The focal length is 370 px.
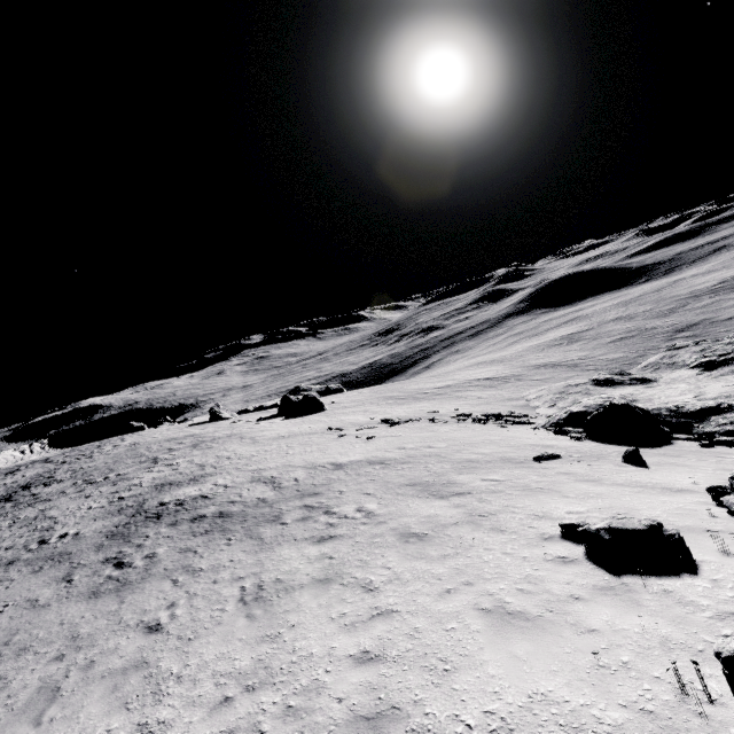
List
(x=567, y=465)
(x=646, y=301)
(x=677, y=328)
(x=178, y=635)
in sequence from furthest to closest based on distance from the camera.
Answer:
1. (x=646, y=301)
2. (x=677, y=328)
3. (x=567, y=465)
4. (x=178, y=635)

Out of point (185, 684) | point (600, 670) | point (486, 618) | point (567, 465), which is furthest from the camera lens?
point (567, 465)

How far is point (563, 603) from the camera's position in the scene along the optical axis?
19.2ft

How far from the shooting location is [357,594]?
782 cm

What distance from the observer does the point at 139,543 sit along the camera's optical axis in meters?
14.3

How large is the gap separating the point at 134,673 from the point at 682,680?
907 centimetres

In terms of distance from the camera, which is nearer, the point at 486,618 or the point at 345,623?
the point at 486,618

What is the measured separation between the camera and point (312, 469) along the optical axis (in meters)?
18.3

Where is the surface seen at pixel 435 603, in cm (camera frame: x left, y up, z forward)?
(-125, -435, 673)

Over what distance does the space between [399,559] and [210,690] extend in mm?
4386

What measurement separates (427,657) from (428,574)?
251 centimetres

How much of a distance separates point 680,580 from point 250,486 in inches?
631

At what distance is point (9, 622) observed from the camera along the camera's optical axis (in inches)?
428

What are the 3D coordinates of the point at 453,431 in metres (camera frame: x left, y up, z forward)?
(-5.65, -4.23, 23.94)

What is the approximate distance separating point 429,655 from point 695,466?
11.4m

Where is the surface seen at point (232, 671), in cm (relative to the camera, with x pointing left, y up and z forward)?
(239, -540, 651)

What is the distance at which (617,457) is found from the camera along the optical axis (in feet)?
45.0

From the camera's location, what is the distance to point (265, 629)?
7.50m

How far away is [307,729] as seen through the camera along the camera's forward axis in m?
4.79

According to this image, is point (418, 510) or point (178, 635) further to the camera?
point (418, 510)

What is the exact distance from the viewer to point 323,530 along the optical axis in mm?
11422

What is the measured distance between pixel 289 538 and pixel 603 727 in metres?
9.22
